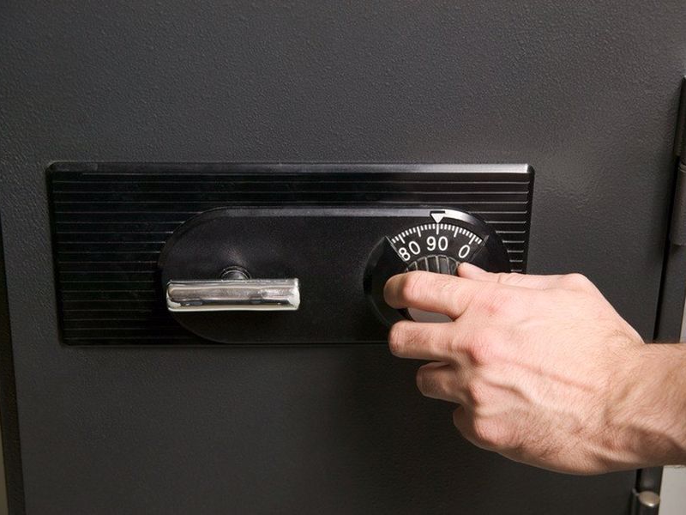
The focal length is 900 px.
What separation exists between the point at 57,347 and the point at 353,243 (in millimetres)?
233

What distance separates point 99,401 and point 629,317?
41 centimetres

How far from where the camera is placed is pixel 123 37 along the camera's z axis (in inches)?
23.3

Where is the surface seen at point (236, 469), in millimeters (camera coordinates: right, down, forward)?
(-83, 165, 701)

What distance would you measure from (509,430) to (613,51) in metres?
0.26

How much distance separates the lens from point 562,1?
1.94ft

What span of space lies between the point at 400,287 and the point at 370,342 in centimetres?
8

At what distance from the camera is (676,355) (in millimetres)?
589

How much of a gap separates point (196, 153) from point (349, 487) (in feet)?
0.95

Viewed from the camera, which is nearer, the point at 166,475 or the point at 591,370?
the point at 591,370

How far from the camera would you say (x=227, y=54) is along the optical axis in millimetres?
597

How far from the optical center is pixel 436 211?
0.64 metres

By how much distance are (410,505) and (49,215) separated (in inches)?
14.0

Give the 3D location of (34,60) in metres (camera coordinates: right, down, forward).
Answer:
(-0.20, -0.13, 0.60)

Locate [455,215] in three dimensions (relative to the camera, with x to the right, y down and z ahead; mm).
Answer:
(80, -30, 636)

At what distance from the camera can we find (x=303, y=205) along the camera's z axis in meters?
0.64

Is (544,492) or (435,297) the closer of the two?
(435,297)

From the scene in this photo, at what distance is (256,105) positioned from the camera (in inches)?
24.0

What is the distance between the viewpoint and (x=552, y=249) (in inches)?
26.0

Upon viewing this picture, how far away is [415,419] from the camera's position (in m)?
0.70
